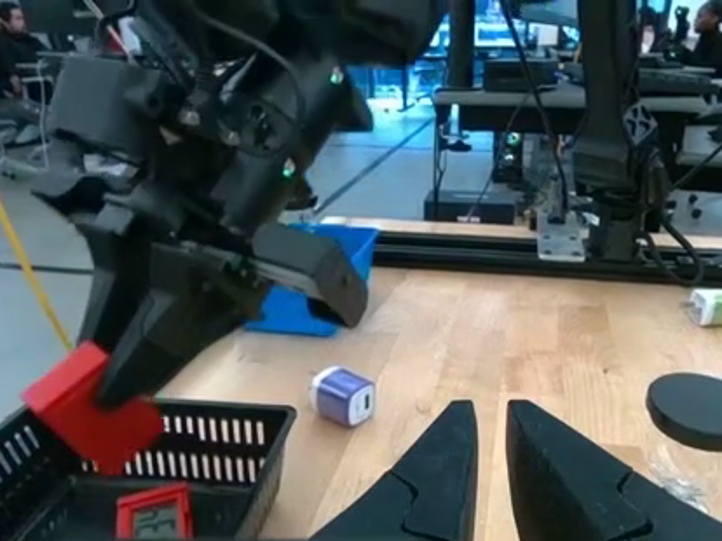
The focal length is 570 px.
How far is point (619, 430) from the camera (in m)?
0.380
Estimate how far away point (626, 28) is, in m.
0.484
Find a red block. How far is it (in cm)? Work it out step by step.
Pixel: (112, 435)
Edge pixels: (56, 369), (135, 453)
Apparent size = √((135 − 56)² + (453 − 369)²) = 115 px
True size ≈ 5.4 cm
Distance from the camera = focal length × true size ÷ apparent size = 570 × 5.4 ÷ 115 = 26.8 cm
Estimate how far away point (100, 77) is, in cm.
21.9
